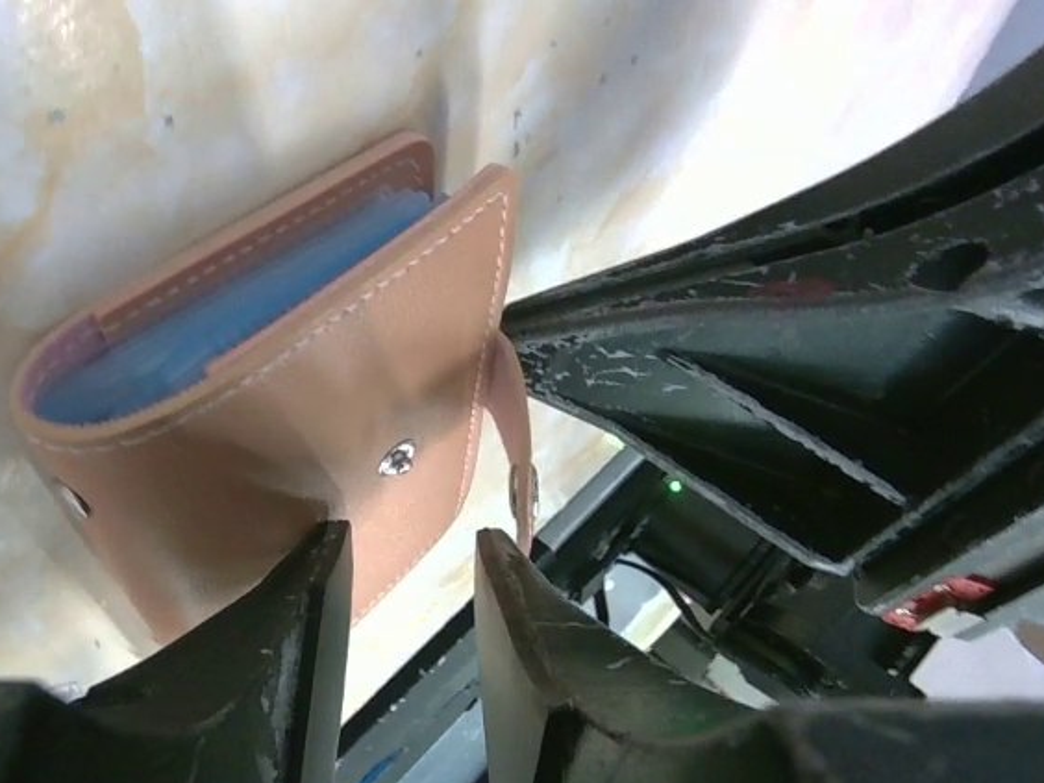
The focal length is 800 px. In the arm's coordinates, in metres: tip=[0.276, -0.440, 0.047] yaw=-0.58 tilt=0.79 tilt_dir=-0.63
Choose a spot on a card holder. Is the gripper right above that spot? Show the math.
Card holder: pixel (271, 406)
Spot straight below the gripper: (369, 515)
Offset right in the picture ≈ -0.017 m
Offset up in the picture ≈ 0.048 m
Picture right, in the arm's axes = (cos(yaw), sin(yaw)) = (cos(-0.58), sin(-0.58)) = (0.836, -0.548)
Picture up, in the arm's axes = (-sin(yaw), cos(yaw)) = (0.548, 0.836)
Move = offset right * picture right + offset up * picture up = -0.017 * (0.836, -0.548) + 0.048 * (0.548, 0.836) = (0.012, 0.049) m
Target = tip + move = (0.276, -0.440) + (0.012, 0.049) = (0.288, -0.391) m
Distance to move = sqrt(0.012^2 + 0.049^2) = 0.050 m
Lined up (within 0.02 m)? 0.050 >= 0.02, so no
